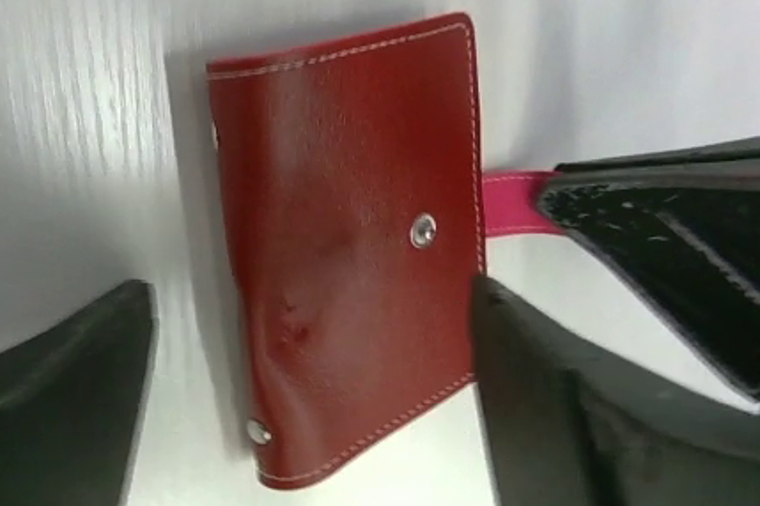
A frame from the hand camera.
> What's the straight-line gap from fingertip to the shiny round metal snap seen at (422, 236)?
1.7 inches
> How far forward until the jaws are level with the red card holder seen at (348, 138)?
1.2 inches
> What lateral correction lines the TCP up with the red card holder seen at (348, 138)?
0.3 inches right
